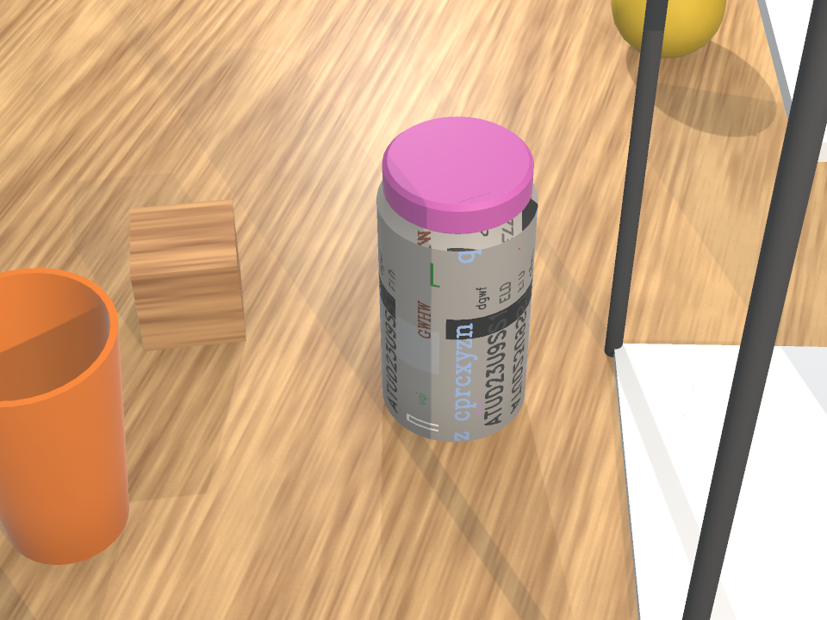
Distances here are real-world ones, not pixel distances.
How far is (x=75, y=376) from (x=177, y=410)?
7.4cm

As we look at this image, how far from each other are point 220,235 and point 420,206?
0.15 meters

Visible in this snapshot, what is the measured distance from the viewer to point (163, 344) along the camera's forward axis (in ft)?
2.29

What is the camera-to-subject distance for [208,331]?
696 mm

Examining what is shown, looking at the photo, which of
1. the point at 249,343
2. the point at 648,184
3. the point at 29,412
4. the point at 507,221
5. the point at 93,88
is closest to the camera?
the point at 29,412

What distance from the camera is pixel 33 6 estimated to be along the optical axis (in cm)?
92.1

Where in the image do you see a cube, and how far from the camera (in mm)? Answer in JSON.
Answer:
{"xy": [186, 275], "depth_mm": 670}

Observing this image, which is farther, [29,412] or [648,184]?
[648,184]

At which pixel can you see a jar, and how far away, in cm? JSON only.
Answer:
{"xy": [456, 276], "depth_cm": 58.0}

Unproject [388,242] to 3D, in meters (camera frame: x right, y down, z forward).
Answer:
(-0.010, -0.027, 0.588)

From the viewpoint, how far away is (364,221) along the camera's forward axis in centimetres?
76.8

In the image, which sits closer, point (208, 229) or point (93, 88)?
point (208, 229)

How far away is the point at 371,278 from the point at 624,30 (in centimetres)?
24.0

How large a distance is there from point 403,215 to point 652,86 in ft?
0.37

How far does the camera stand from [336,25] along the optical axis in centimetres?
90.3

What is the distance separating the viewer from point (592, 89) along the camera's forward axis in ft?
2.79

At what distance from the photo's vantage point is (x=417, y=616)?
1.937 feet

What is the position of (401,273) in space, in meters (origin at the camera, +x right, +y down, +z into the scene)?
(-0.005, -0.015, 0.591)

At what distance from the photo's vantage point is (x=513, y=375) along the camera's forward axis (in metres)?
0.64
